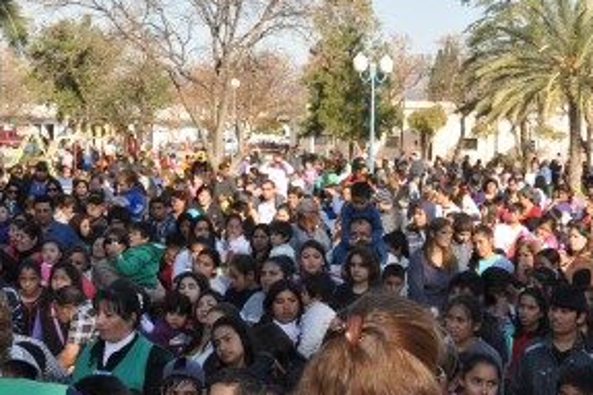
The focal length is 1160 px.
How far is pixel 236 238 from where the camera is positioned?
12314 mm

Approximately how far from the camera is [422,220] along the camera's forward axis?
13.9 meters

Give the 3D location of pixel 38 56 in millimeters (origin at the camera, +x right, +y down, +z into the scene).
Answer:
(-11119, -6080, 50496)

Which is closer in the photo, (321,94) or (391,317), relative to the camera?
(391,317)

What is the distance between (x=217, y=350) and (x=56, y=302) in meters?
1.96

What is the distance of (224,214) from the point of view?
1505 cm

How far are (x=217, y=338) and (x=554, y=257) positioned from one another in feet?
17.5

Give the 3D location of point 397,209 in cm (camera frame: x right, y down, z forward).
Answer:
(130, 16, 1484)

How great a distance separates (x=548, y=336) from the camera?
7198 mm

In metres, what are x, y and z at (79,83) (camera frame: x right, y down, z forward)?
(-9.46, -4.98, 51.07)

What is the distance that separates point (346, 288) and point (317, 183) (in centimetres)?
1650

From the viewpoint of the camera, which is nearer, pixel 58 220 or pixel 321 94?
pixel 58 220

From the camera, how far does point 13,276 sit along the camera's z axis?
1045 cm

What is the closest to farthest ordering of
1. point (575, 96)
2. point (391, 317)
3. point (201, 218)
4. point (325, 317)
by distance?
point (391, 317) → point (325, 317) → point (201, 218) → point (575, 96)

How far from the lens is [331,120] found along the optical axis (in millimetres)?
49907

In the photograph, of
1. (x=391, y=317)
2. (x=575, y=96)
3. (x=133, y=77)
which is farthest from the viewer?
(x=133, y=77)

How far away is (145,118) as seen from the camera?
5520 cm

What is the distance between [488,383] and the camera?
543 centimetres

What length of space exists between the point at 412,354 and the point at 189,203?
13.5 meters

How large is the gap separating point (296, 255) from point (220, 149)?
27.2 m

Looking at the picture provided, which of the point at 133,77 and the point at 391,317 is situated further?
the point at 133,77

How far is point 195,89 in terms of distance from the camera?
2222 inches

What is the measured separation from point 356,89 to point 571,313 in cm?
4352
